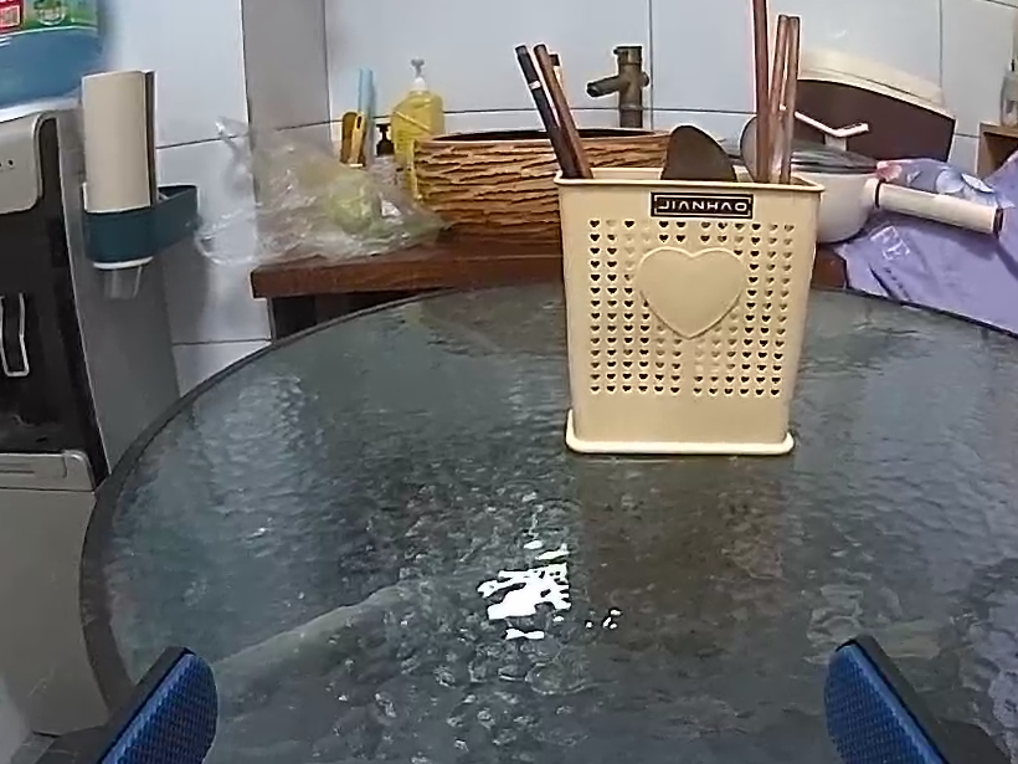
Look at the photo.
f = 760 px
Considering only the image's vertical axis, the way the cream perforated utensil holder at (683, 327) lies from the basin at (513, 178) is down.
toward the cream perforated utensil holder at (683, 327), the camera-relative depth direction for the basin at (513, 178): closer
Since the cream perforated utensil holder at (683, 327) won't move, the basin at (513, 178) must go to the right in the image to meet it.
